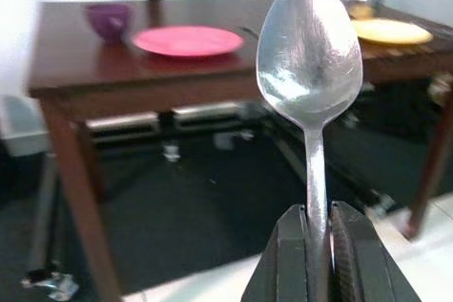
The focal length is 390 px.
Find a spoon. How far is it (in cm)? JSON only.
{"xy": [309, 55], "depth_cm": 12.9}
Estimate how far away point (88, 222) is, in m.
0.705
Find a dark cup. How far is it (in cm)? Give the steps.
Position in the image: (108, 17)
Edge pixels: (90, 23), (128, 23)
Apparent size = 128 - 90 = 38 px
True size ~ 6.9 cm
Depth = focal length * true size / apparent size = 390 * 6.9 / 38 = 70.8 cm
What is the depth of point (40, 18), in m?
0.884
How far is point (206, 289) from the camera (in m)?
1.051
